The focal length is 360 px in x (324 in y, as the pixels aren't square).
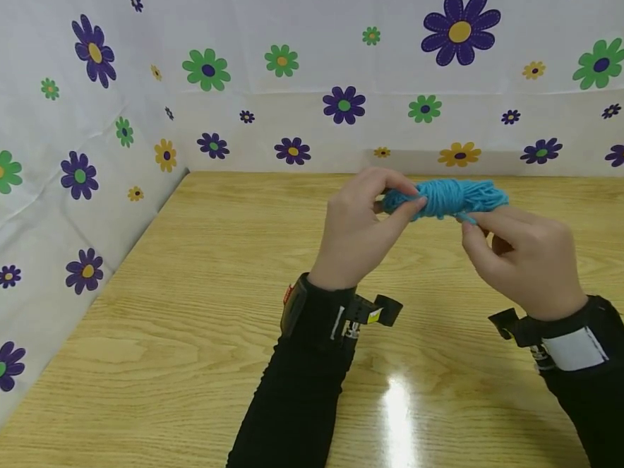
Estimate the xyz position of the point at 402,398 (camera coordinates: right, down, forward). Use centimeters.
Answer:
(9.8, 19.7, 38.3)

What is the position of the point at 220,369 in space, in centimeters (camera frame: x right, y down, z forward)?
(-10.8, 17.8, 43.6)

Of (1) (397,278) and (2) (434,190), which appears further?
(1) (397,278)

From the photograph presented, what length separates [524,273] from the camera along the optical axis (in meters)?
0.26

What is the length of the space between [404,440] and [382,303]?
16.0 centimetres

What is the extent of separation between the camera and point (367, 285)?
0.51m

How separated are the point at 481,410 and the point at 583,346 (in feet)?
0.52

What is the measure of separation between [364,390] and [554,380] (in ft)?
0.62

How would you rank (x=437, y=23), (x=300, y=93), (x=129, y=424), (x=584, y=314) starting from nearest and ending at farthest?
(x=584, y=314), (x=129, y=424), (x=437, y=23), (x=300, y=93)

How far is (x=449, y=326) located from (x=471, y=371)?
63 mm

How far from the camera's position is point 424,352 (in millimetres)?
420

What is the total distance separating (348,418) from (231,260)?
30.2 cm

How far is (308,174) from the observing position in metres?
0.71

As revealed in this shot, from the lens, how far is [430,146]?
61.5cm

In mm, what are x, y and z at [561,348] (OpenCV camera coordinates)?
(189, 97, 261)

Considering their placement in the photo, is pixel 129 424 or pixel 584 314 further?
pixel 129 424

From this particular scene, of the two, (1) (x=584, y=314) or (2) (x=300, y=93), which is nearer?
(1) (x=584, y=314)

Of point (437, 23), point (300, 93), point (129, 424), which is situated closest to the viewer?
point (129, 424)

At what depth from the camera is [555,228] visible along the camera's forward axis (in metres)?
0.26

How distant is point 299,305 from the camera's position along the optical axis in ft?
0.94

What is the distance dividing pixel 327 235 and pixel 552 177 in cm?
56.5

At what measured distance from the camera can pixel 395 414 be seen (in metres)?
0.37

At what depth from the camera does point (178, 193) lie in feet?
2.37
